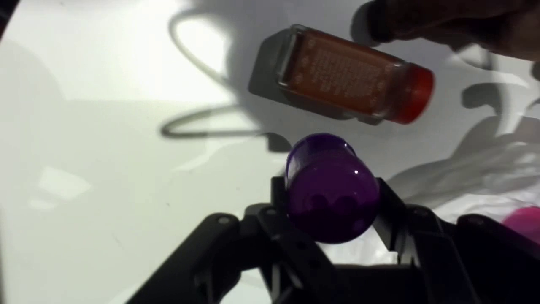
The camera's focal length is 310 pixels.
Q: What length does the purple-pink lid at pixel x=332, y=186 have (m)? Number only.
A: 0.060
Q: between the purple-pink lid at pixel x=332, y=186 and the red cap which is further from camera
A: red cap
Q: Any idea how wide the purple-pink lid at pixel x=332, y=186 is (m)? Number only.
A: 0.041
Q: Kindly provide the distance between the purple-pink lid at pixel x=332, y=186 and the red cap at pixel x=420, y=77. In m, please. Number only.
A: 0.122
